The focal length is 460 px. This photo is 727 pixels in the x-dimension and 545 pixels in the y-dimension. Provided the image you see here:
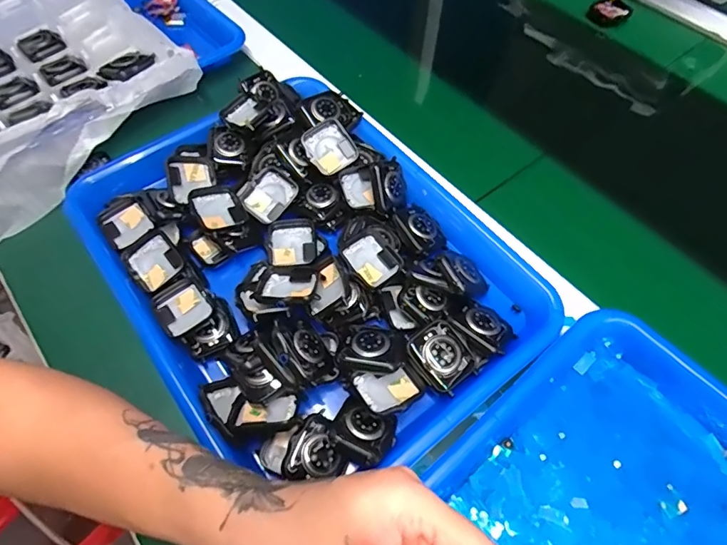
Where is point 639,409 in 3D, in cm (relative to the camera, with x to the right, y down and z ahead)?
(18.5, 9.2, 31.1)

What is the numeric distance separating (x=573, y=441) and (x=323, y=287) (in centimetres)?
19.4

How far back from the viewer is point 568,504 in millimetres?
280

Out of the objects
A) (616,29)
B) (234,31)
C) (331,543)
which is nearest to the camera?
(331,543)

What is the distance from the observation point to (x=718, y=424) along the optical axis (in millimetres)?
304

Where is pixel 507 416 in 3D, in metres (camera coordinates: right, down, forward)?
(0.090, 0.090, 0.291)

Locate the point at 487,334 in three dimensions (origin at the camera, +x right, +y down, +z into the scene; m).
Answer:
(0.086, 0.042, 0.319)

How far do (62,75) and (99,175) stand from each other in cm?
13.1

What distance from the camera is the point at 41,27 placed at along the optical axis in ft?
1.529

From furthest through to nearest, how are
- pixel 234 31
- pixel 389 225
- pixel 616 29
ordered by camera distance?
pixel 616 29, pixel 234 31, pixel 389 225

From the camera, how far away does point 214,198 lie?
1.216ft

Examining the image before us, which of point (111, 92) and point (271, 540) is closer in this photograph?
point (271, 540)

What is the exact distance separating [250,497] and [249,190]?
24.3cm

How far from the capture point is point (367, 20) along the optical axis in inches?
34.80

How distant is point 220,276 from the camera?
1.224 feet

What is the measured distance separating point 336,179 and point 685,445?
30.5 cm

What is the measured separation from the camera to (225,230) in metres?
0.351

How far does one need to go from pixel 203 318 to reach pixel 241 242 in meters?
0.072

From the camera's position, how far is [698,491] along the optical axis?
0.284 m

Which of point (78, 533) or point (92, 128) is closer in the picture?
point (92, 128)

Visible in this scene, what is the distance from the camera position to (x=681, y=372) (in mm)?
322

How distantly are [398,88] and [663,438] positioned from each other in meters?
0.905

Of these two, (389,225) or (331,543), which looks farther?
(389,225)
